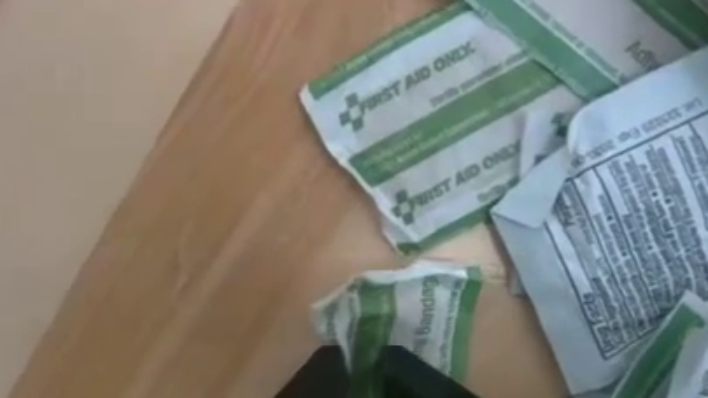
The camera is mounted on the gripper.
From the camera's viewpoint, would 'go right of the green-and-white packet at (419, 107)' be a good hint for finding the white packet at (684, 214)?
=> yes
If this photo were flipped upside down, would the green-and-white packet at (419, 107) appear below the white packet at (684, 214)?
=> yes
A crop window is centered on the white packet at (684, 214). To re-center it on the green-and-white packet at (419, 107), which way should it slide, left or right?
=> left
